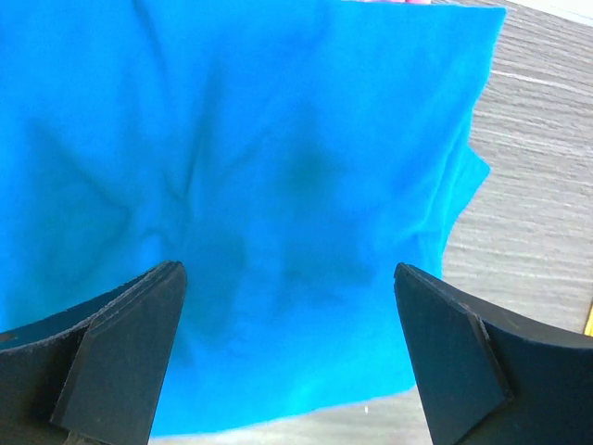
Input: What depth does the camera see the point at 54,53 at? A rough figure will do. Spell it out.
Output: fifteen centimetres
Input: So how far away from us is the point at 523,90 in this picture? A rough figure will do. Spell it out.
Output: twenty-two centimetres
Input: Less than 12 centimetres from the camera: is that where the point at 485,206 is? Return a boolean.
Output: false
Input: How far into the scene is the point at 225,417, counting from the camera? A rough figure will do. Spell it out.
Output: seventeen centimetres
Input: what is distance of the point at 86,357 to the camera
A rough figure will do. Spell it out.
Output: eight centimetres
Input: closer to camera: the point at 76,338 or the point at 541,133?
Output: the point at 76,338
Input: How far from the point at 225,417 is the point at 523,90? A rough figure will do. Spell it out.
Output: twenty-five centimetres
